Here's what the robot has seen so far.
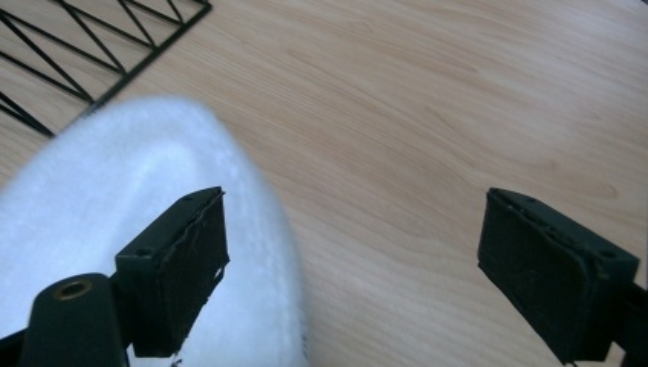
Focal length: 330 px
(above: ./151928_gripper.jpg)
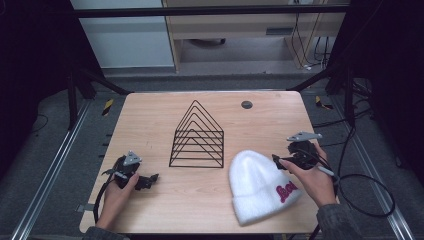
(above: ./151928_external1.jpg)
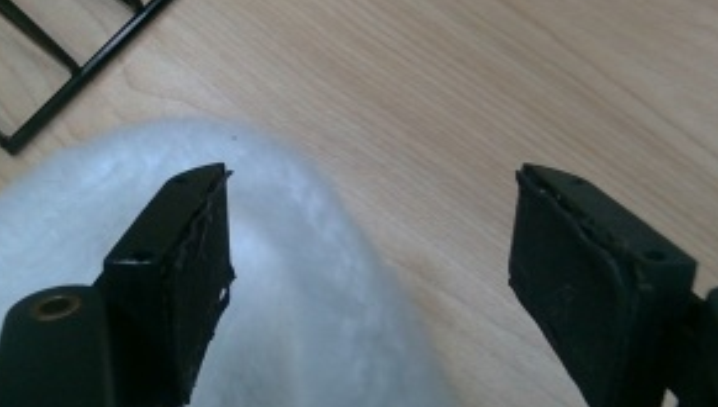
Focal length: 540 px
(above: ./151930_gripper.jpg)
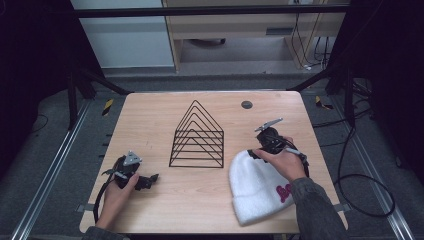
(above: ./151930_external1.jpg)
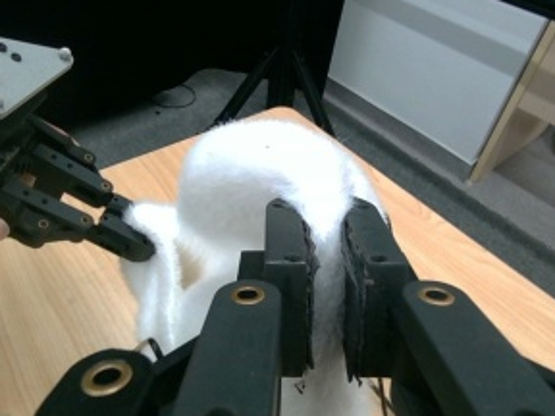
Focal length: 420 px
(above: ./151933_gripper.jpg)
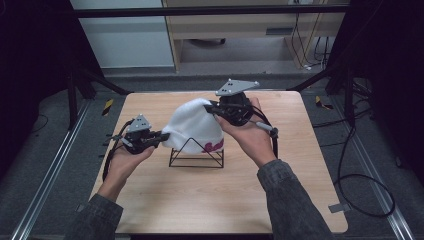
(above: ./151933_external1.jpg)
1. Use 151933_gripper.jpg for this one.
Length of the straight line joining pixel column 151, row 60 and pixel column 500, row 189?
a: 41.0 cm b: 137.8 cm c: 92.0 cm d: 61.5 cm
b
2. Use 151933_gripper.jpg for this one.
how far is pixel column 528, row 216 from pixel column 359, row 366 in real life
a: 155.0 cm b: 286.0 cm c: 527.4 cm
a
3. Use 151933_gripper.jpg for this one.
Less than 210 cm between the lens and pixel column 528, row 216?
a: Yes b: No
a
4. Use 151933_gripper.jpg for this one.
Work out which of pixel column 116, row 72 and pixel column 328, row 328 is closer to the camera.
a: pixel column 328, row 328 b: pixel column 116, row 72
a
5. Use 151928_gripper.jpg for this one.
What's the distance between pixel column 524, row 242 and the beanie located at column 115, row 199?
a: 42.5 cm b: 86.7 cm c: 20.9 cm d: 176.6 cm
c
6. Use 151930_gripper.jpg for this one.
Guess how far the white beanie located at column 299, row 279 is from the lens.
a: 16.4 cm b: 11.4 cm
a
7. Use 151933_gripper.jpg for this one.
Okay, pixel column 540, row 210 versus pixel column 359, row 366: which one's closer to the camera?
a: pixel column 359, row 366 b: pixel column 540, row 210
a
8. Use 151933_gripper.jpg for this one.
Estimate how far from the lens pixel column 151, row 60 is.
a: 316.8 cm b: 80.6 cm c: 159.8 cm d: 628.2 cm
c
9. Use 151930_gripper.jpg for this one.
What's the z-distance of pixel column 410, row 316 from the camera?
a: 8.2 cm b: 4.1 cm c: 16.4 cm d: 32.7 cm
c
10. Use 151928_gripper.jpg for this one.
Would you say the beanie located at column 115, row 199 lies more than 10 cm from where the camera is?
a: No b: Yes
b
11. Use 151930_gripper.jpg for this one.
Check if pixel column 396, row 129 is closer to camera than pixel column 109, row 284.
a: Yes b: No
b
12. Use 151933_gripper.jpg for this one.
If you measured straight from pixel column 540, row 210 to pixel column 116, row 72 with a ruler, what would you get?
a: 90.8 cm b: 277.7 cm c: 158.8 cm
c
